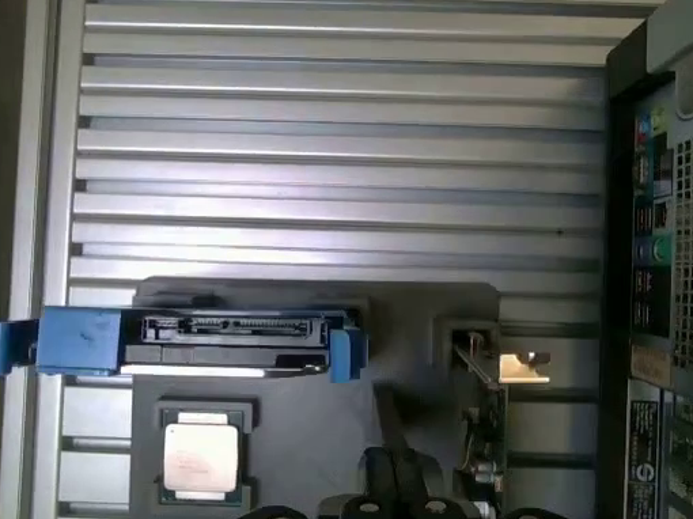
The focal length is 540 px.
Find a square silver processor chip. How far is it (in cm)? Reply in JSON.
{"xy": [200, 463], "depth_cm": 30.4}
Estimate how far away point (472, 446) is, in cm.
26.7
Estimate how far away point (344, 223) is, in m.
0.332
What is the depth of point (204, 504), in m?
0.307
